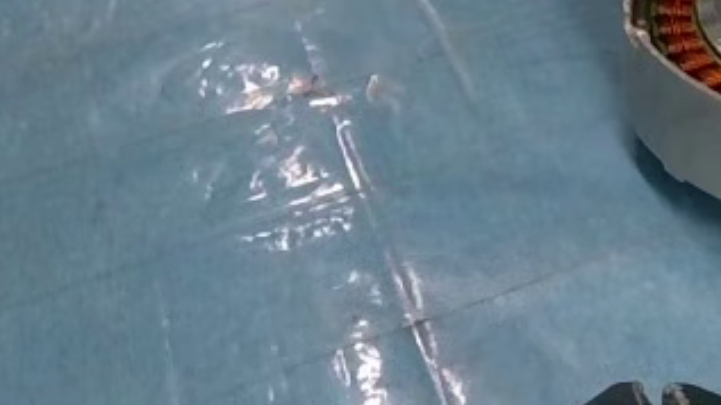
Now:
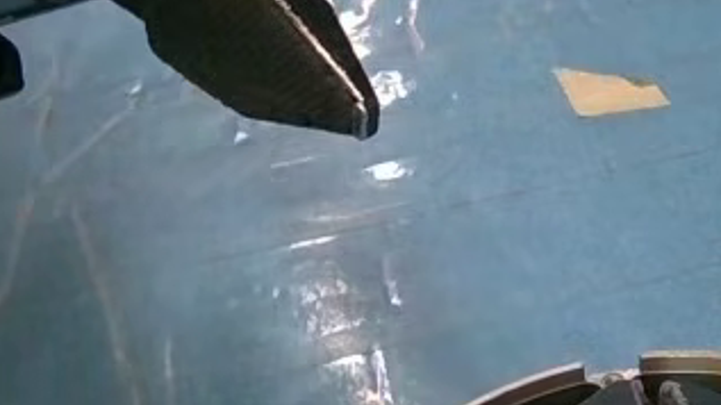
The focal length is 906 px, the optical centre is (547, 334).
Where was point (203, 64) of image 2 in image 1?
moved
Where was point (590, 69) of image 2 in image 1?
out of view
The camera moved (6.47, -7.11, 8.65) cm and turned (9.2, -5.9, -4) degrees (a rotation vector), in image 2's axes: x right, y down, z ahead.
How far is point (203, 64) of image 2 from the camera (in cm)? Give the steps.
Match in image 1: it moved, so can't triangulate
Depth ≈ 14.7 cm
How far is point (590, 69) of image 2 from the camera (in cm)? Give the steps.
Match in image 1: out of view, so can't triangulate
Depth ≈ 25.1 cm
